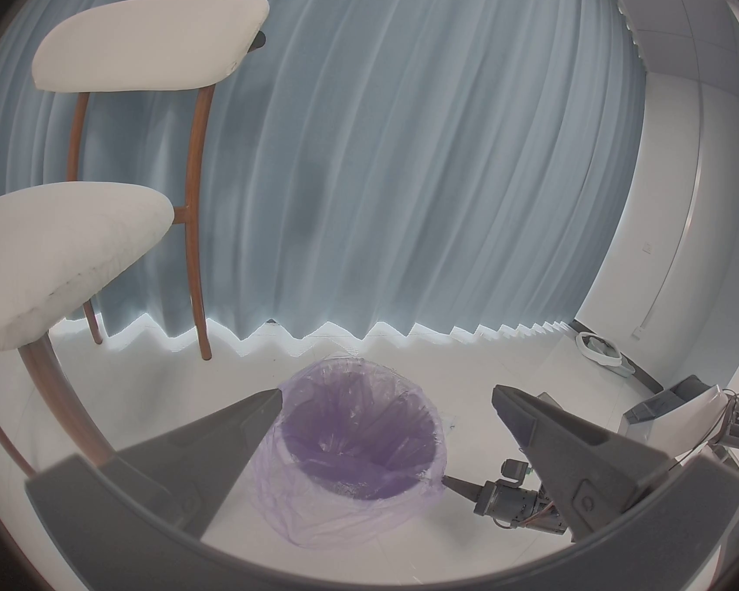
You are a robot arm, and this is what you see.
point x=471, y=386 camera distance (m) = 0.738
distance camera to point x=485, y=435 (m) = 0.553
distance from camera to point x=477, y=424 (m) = 0.587
